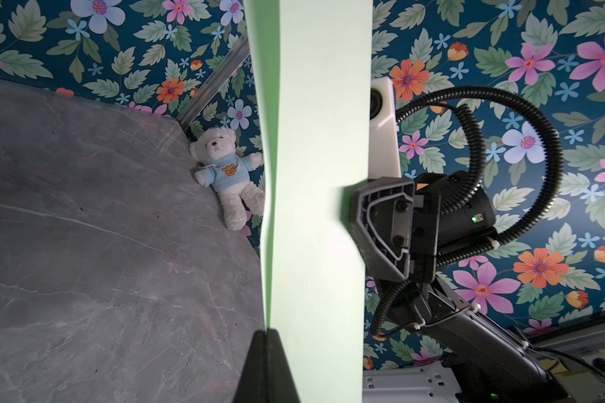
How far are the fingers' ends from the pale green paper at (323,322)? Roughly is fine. 42 millimeters
